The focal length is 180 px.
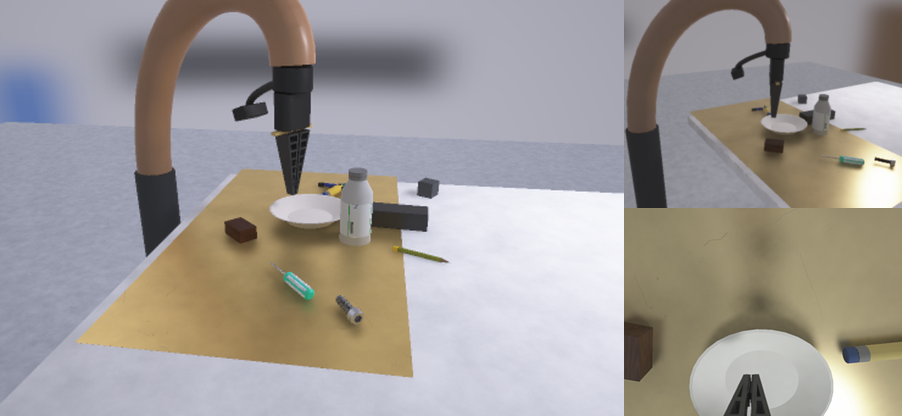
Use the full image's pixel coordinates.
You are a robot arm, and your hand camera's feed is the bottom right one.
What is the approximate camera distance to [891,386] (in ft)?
0.683

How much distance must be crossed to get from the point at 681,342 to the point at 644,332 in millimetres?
35

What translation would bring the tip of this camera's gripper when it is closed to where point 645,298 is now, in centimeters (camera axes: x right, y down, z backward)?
(-10.4, -7.2, -2.1)

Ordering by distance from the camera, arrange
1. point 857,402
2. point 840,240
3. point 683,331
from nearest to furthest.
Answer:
point 840,240 → point 683,331 → point 857,402

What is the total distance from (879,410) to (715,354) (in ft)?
0.692

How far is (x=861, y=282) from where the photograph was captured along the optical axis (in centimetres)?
16.7

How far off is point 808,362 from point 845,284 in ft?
0.277

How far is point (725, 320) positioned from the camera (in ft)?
0.592

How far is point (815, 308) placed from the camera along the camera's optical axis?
176mm

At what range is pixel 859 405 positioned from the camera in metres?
0.218

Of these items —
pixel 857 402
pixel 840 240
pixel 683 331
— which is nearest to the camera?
pixel 840 240

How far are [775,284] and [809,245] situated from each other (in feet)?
0.146

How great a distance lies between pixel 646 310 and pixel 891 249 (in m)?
0.236

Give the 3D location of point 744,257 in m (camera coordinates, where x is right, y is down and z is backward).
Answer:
(-0.016, -0.049, -0.159)

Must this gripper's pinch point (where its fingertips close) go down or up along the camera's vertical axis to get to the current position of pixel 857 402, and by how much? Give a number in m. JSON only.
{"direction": "down", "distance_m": 0.051}

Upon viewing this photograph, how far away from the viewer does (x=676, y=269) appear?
163 mm

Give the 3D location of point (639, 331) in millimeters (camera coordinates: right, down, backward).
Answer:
(-118, 19, -171)

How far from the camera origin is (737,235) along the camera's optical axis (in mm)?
153

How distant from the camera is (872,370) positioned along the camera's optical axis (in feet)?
0.658

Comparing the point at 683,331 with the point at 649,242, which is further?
the point at 683,331

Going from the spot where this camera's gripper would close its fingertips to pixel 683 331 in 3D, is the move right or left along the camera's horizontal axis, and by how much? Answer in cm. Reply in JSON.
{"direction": "left", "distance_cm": 7.2}

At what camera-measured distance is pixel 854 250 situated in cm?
15.7

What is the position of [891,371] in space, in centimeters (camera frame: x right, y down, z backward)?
(14.4, 6.7, -20.1)

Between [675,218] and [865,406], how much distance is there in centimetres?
28.7

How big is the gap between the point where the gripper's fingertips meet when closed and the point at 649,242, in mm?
149
